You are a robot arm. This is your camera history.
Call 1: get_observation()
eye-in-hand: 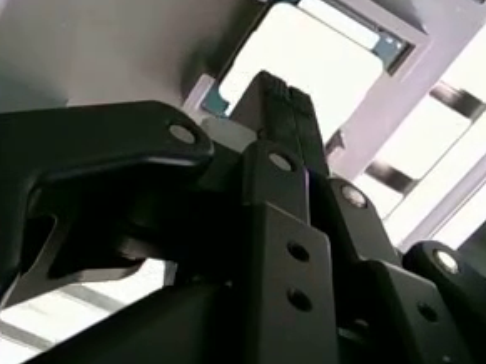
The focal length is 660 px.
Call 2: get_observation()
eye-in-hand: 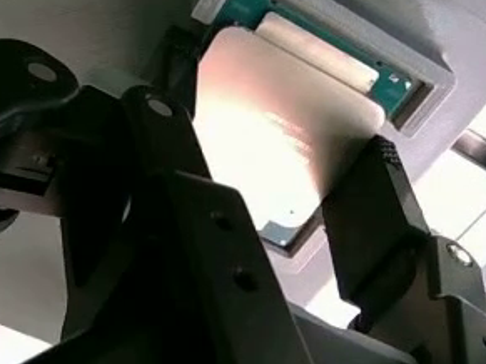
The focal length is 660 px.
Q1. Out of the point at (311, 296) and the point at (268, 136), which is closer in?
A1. It looks like the point at (268, 136) is nearer.

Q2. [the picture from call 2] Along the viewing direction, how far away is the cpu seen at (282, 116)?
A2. Close to 146 mm.

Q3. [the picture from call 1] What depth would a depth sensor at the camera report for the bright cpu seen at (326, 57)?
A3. Close to 211 mm.

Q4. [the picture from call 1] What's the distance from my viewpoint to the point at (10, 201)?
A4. It's roughly 82 mm from the lens.

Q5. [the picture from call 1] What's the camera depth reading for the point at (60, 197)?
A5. The camera is 96 mm from the point at (60, 197).

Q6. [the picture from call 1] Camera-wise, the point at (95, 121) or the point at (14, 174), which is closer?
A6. Closer: the point at (14, 174)

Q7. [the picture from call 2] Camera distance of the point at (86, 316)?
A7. It's about 99 mm away.

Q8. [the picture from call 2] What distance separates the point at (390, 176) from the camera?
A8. It's 142 mm away.

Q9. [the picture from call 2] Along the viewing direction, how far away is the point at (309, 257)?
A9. The depth is 170 mm.

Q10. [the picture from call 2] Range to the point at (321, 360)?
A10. The point at (321, 360) sits about 84 mm away.

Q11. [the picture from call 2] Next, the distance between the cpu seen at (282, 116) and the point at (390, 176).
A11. I'd say 26 mm.

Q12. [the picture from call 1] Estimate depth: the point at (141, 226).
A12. Roughly 111 mm from the viewpoint.

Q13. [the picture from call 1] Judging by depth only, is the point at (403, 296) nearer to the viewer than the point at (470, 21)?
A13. yes

